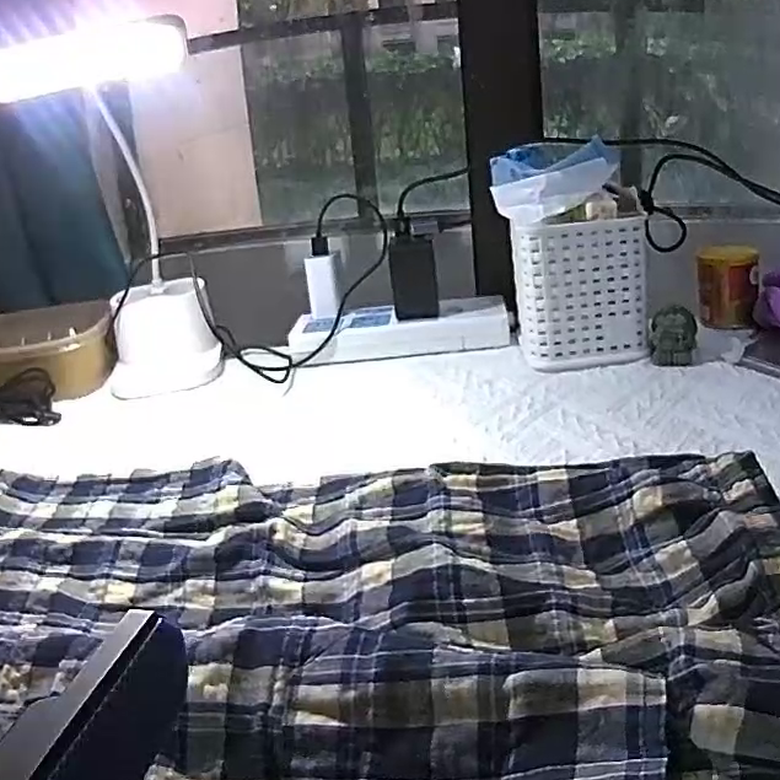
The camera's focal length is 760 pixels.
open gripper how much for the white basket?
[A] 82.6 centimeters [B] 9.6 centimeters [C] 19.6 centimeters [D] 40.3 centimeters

B

